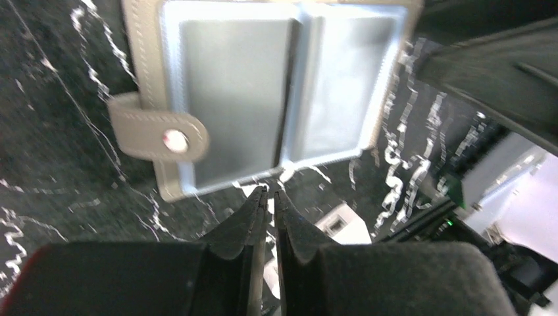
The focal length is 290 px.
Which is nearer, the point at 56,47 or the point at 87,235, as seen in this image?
the point at 56,47

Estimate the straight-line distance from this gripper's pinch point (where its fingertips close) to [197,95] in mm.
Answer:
61

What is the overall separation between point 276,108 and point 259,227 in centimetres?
7.2

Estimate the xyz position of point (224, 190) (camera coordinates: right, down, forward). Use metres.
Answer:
(-0.031, 0.019, 0.181)

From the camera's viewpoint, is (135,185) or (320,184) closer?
(135,185)

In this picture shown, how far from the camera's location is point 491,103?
0.132 meters

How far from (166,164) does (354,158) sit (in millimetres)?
151

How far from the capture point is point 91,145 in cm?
12.5

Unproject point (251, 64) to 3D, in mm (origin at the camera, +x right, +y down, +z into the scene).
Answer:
(-10, -44, 129)

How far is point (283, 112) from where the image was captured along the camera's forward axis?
0.506 feet

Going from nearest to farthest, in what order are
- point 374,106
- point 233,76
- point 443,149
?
point 233,76, point 374,106, point 443,149

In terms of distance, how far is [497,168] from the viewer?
36.5 centimetres

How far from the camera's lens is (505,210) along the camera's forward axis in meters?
0.640

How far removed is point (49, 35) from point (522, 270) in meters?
0.488

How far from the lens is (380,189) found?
0.288 meters

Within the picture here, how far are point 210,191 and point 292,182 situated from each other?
64mm

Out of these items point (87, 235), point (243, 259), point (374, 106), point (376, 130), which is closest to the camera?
point (243, 259)

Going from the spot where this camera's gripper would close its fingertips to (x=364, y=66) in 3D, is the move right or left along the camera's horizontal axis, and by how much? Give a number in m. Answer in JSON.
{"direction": "right", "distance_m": 0.055}

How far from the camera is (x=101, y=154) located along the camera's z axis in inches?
5.11

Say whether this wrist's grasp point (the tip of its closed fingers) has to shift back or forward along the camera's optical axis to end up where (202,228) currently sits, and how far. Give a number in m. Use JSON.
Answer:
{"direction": "forward", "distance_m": 0.042}

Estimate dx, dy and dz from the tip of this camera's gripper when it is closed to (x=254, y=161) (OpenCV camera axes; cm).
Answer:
(-0.8, -1.7, 1.5)

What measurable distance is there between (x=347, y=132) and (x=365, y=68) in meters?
0.043

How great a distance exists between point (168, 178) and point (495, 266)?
418mm

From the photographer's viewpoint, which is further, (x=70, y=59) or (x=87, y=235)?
(x=87, y=235)

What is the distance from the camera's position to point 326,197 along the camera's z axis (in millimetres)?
245

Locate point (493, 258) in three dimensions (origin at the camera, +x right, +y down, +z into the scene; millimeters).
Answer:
(289, 129, 370)

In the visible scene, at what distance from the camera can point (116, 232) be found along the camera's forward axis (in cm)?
15.7
